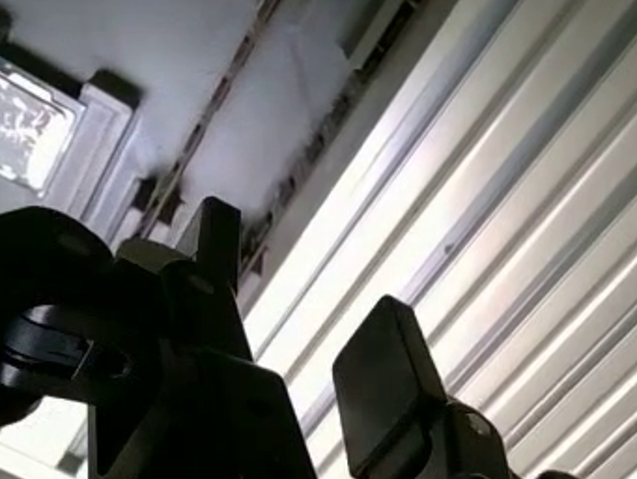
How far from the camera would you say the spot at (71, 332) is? ~96 mm
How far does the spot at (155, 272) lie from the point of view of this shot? ~117 mm
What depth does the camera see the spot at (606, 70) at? ~260 mm
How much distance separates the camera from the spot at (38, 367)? ~95 mm
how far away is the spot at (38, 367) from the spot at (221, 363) ~25 mm
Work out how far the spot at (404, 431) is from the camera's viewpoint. ~125 mm
